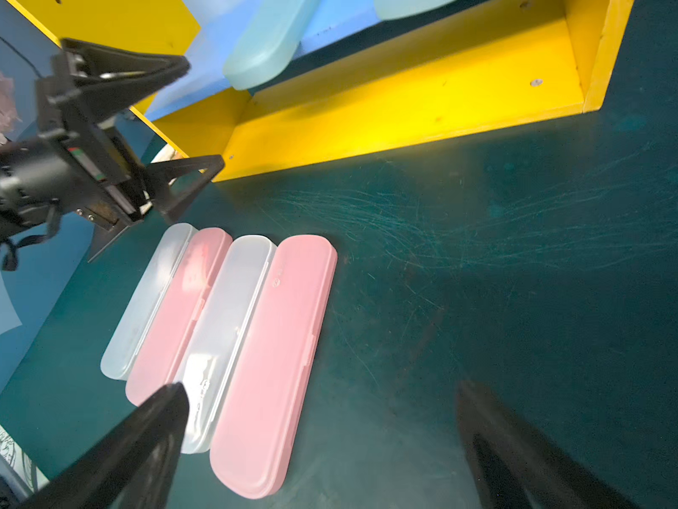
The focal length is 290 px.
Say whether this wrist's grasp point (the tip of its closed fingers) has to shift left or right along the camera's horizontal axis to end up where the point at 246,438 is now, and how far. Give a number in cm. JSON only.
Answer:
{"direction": "left", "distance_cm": 7.8}

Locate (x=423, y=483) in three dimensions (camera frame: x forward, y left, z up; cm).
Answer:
(20.5, -5.5, -14.3)

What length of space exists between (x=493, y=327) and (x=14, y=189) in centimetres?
37.4

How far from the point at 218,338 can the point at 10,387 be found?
21.24 inches

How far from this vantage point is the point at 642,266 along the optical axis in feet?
0.687

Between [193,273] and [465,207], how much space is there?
13.56 inches

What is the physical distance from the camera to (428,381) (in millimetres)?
229

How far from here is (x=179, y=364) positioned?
328 mm

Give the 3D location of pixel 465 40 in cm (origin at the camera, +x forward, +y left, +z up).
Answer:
(36.1, -15.8, 25.2)

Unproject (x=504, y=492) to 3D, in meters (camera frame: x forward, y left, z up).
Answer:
(0.087, -0.045, -0.061)

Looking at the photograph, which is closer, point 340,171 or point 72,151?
point 72,151

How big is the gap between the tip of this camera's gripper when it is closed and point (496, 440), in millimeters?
47

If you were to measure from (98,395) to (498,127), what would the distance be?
0.589 metres

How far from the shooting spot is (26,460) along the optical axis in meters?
0.384

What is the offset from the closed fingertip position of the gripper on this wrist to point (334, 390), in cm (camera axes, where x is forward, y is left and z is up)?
(15.8, 0.2, -6.4)

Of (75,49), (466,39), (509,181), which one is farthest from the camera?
(466,39)

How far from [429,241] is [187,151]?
0.399 meters

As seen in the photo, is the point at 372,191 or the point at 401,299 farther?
the point at 372,191

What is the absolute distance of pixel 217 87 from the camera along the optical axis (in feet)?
1.067

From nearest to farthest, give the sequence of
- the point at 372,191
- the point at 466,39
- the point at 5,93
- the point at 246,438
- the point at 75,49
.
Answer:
the point at 75,49, the point at 246,438, the point at 372,191, the point at 466,39, the point at 5,93

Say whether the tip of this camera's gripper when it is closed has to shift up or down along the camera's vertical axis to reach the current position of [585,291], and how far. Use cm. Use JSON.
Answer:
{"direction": "up", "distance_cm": 2.3}

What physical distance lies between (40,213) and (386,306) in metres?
0.299

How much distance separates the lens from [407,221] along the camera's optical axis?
0.978ft

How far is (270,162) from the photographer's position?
0.432 m

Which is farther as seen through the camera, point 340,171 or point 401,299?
point 340,171

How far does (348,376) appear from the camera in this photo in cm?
25.5

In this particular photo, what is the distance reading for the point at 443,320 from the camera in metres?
0.243
